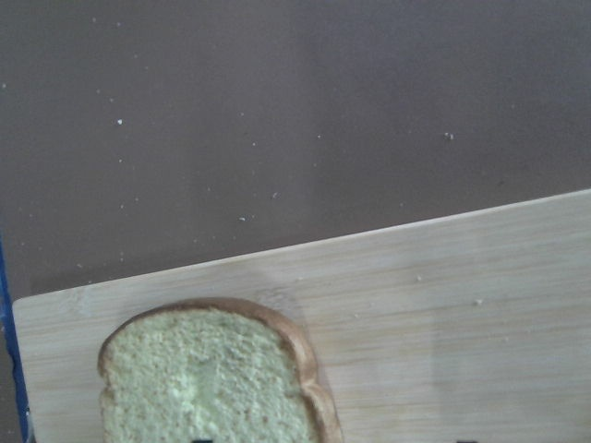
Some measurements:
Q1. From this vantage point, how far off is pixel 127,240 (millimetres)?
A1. 242mm

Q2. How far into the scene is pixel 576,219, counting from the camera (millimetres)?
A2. 161mm

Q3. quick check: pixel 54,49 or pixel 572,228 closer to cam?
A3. Pixel 572,228

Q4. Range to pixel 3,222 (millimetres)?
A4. 271mm

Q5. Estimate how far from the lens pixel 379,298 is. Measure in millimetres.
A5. 183mm

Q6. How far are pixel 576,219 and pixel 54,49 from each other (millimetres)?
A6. 287mm

